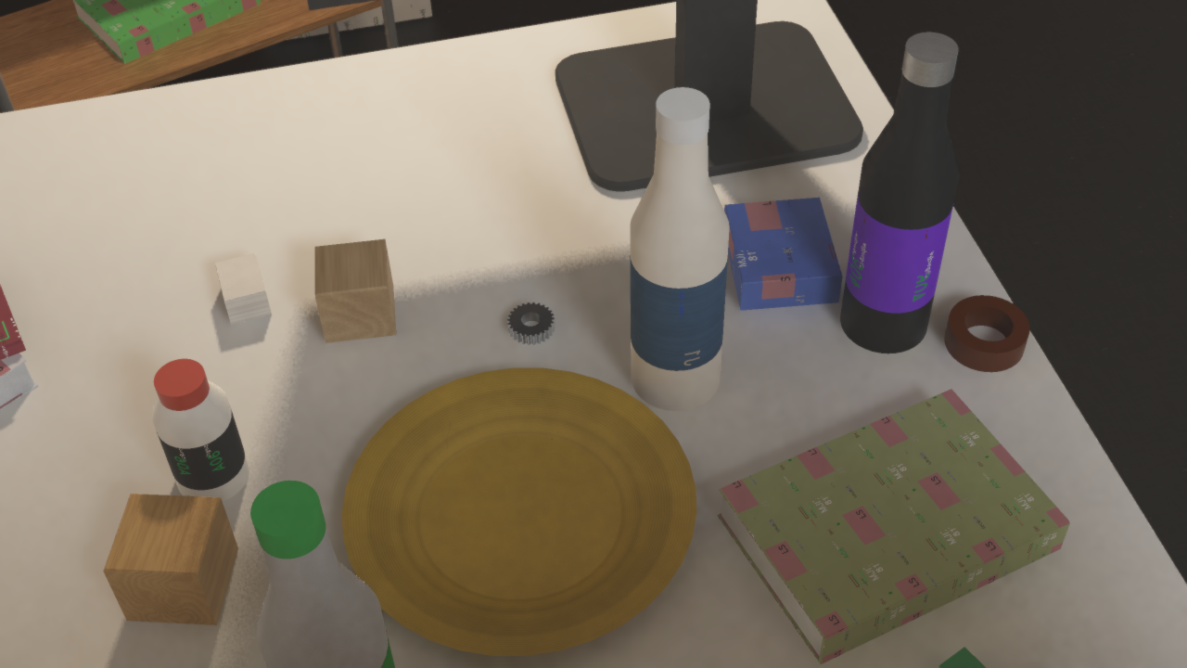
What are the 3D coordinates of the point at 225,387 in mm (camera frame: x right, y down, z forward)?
(-248, 36, 997)

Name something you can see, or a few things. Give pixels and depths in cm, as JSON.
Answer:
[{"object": "box", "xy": [782, 254], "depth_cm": 103.2}]

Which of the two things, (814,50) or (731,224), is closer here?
(731,224)

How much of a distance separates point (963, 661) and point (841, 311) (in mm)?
282

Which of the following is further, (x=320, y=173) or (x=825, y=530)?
(x=320, y=173)

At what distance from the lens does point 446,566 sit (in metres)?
0.890

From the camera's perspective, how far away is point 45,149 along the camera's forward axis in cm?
117.2

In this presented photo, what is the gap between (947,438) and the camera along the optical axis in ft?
3.012

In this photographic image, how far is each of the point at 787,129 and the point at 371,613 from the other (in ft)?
1.952

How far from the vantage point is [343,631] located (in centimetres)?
68.5

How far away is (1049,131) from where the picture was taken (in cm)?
242.4

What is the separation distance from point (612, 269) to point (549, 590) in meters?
0.277

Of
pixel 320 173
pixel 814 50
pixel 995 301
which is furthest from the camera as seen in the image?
pixel 814 50

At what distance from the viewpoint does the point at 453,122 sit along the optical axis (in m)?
1.184

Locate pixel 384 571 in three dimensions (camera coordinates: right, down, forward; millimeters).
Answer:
(-124, 141, 877)

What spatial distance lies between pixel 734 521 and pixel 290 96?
1.814ft

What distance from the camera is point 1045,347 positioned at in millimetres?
2102

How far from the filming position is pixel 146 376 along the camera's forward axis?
1006 millimetres
